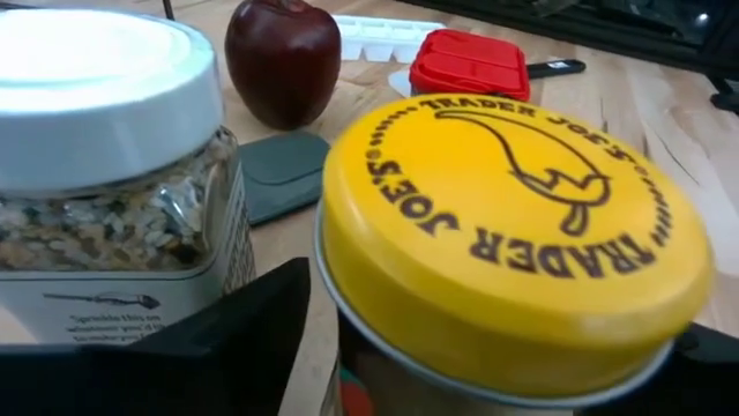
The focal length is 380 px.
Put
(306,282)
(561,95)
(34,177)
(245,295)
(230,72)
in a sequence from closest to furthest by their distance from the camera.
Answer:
(34,177)
(245,295)
(306,282)
(230,72)
(561,95)

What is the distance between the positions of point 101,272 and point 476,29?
0.553m

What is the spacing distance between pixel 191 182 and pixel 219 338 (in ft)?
0.096

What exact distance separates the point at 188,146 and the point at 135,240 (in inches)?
0.79

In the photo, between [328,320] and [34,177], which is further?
[328,320]

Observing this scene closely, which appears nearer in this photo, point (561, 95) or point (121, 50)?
point (121, 50)

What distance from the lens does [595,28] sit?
530mm

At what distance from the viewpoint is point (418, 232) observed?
49 mm

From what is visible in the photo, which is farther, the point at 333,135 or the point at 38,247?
the point at 333,135

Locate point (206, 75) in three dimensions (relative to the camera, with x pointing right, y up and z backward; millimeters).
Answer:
(-30, 24, -66)

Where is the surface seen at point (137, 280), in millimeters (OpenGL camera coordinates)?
(-47, -13, -73)

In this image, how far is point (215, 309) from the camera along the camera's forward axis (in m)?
0.073

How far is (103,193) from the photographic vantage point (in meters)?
0.063

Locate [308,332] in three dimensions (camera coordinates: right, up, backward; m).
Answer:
(-0.026, -0.048, -0.150)

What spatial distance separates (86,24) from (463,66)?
0.127 m

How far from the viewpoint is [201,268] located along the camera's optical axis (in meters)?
0.076

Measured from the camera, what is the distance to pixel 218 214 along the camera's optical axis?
0.262 ft

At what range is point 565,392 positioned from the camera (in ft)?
0.158

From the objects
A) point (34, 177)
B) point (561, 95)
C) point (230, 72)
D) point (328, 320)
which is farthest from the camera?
point (561, 95)

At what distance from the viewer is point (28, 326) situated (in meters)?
0.081

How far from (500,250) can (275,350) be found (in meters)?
0.057

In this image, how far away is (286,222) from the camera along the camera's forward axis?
19.4cm

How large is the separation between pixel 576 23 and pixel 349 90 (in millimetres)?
413
